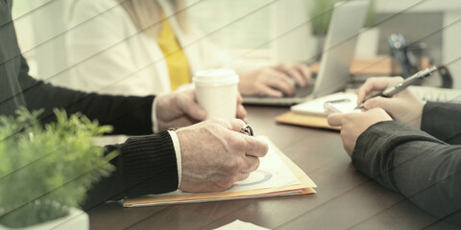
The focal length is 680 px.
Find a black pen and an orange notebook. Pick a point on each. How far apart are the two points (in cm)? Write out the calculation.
Black pen: pixel (402, 84), depth: about 113.2 cm
Orange notebook: pixel (305, 121), depth: about 126.0 cm
Gap across the image: about 15.9 cm
Depth gap = 126.0 - 113.2 = 12.8 cm
Straight-line distance = sqrt(gap across the image^2 + depth gap^2) = sqrt(15.9^2 + 12.8^2) = 20.4 cm
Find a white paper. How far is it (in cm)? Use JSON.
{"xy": [261, 175], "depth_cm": 99.2}
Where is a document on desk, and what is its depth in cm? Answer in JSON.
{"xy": [252, 187], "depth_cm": 95.9}
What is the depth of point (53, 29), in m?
1.703
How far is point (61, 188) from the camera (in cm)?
67.5
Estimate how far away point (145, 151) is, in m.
0.956
